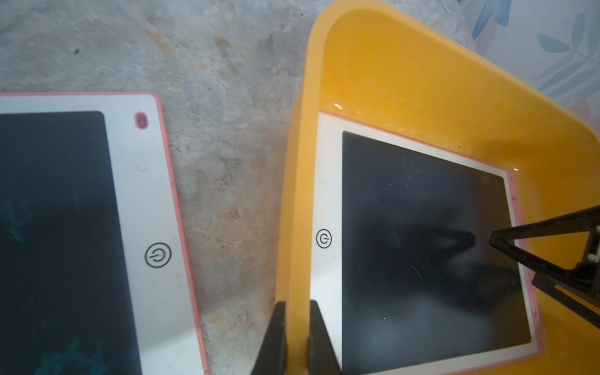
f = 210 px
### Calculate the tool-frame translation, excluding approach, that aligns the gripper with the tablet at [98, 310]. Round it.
Left by 4 inches; down by 0 inches

